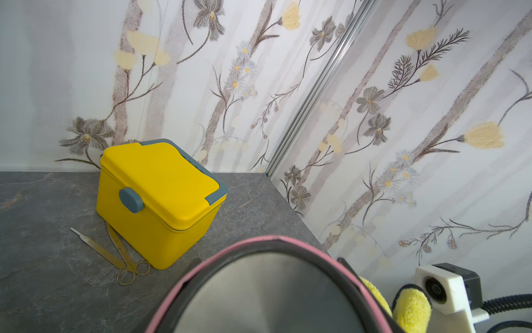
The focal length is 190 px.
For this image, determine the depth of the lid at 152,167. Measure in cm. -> The lid at 152,167 sits 36.3 cm from the camera.
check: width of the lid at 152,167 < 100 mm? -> Nope
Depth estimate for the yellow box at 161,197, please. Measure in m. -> The yellow box at 161,197 appears at a camera distance of 0.322 m.
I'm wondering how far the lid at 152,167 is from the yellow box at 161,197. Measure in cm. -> In the real scene, the yellow box at 161,197 and the lid at 152,167 are separated by 7.6 cm, point to point.
